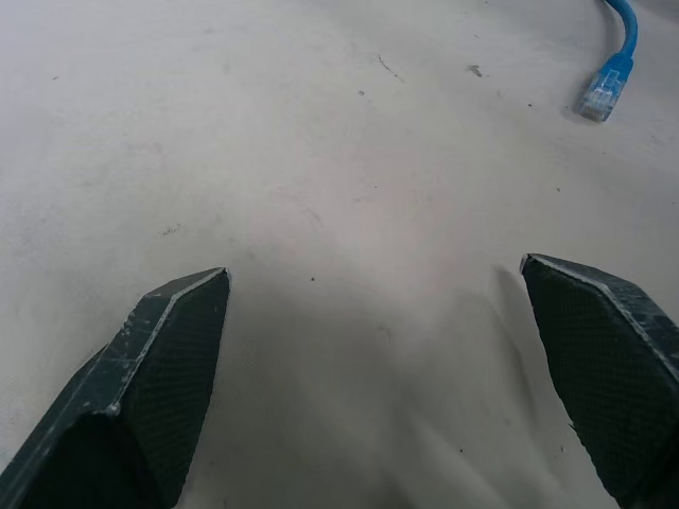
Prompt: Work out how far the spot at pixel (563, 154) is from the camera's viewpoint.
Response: 137 millimeters, roughly.

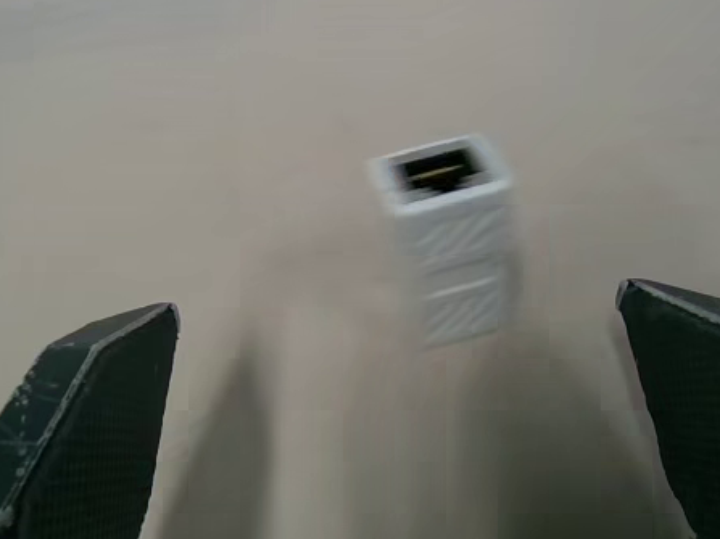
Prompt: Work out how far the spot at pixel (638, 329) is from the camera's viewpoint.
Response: 92 millimeters, roughly.

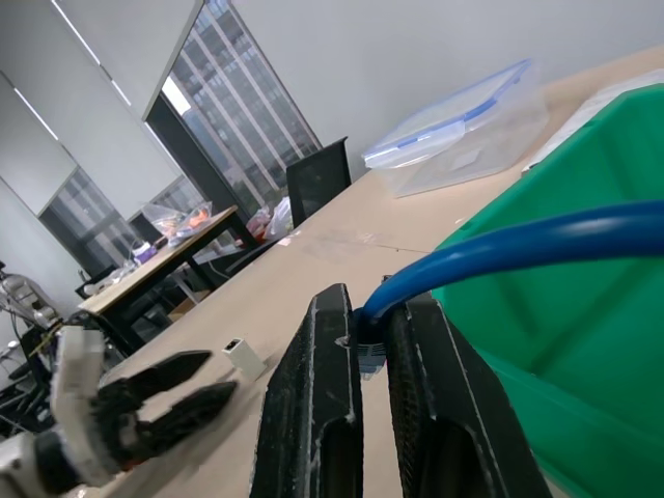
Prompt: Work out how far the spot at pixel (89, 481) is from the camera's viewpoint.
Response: 280 millimeters, roughly.

